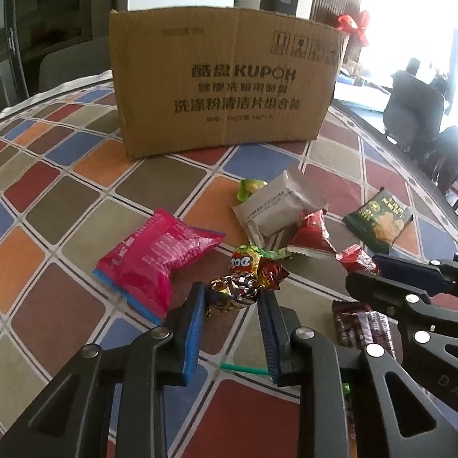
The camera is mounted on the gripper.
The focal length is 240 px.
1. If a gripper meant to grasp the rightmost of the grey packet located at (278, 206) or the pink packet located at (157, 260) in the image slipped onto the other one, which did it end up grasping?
the pink packet
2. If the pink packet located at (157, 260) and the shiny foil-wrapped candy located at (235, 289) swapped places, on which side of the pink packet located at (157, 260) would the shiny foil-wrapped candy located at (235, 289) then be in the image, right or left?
left
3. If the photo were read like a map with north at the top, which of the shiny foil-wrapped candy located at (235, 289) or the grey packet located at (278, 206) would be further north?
the grey packet
